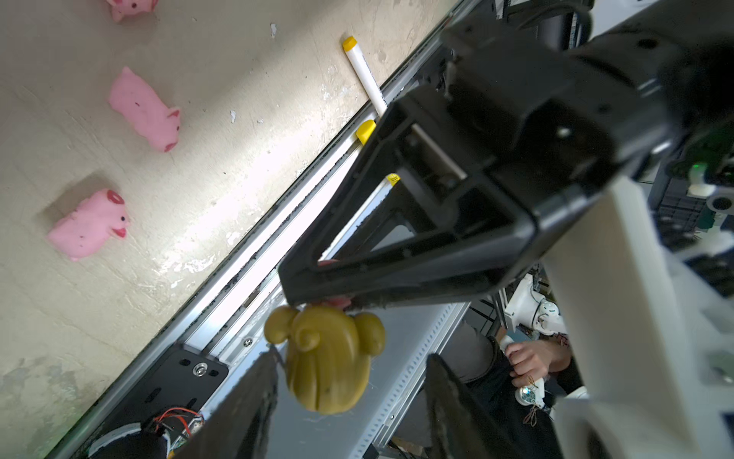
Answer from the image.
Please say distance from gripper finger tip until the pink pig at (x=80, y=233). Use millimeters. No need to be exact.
roughly 195 mm

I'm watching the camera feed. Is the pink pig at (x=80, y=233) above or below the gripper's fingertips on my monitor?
above

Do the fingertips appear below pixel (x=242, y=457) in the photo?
no

